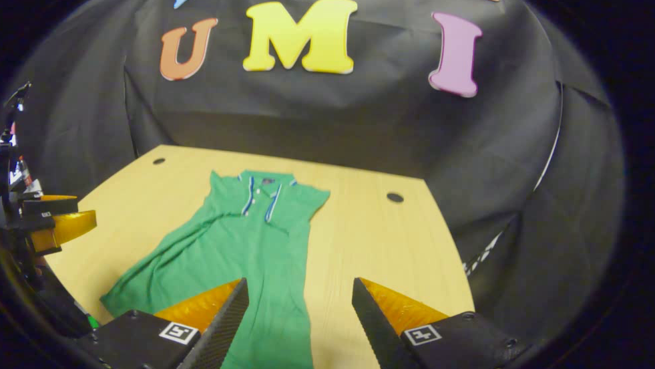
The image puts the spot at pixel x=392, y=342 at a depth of 67 millimeters.
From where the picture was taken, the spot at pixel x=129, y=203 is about 402 millimeters away.
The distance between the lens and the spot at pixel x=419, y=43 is 423 millimeters.
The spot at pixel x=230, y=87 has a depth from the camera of 580 millimeters.
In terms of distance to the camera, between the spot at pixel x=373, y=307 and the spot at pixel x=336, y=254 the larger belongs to the spot at pixel x=336, y=254.
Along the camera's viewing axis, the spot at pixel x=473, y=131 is 536 millimeters out.
